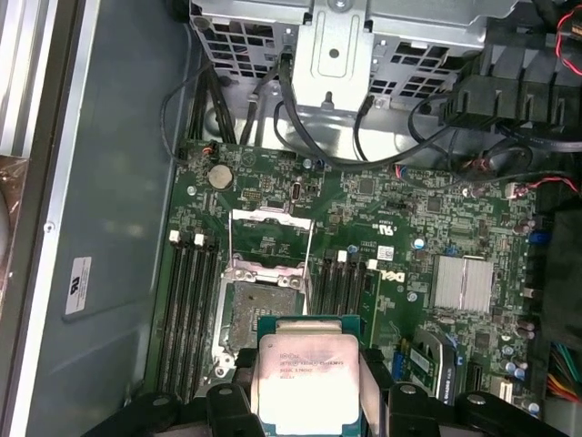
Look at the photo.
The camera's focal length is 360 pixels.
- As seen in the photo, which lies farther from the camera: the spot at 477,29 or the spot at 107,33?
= spot at 477,29
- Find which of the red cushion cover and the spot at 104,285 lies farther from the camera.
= not visible
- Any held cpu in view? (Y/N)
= Y
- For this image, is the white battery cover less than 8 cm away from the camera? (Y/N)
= white battery cover not visible
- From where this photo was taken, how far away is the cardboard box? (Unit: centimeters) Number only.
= not found
